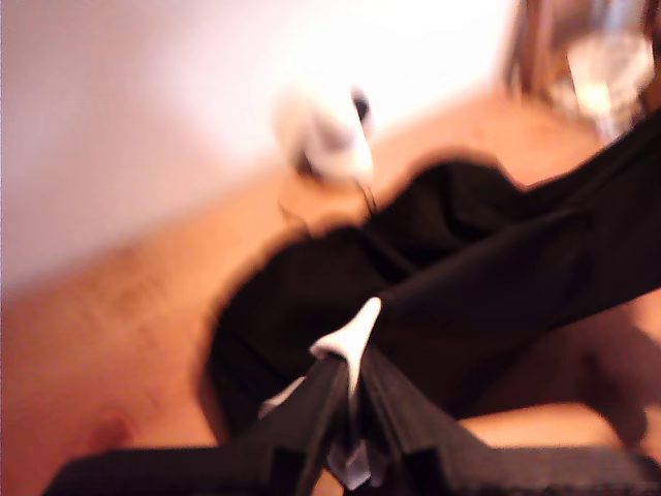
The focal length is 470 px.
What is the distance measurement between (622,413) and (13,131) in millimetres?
574

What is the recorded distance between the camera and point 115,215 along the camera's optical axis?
0.529 metres

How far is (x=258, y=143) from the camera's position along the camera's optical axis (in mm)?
585

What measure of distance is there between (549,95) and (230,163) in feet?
1.673

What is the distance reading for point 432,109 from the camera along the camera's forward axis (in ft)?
2.391

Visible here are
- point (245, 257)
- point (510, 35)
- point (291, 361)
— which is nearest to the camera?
point (291, 361)

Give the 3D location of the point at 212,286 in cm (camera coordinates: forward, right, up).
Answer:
(50.1, -13.9, -3.1)

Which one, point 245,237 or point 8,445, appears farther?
point 245,237

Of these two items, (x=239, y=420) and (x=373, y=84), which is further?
(x=373, y=84)

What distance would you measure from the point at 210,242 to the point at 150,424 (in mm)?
215

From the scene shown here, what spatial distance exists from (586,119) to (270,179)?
1.558ft

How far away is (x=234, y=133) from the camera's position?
1.828 ft

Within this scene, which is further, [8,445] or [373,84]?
[373,84]

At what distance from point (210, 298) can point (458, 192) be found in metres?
0.283

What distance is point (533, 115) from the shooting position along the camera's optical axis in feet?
2.322

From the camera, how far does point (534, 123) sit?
0.694 metres

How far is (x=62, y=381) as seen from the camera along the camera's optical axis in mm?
432

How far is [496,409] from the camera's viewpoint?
377 mm

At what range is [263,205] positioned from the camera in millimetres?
586

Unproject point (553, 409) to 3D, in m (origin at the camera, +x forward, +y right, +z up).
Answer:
(0.377, 0.169, -0.122)

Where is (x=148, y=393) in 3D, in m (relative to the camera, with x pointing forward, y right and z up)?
(0.420, -0.174, -0.121)

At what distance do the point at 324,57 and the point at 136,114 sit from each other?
23.0 centimetres

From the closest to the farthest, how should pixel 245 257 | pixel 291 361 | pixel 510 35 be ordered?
pixel 291 361
pixel 245 257
pixel 510 35
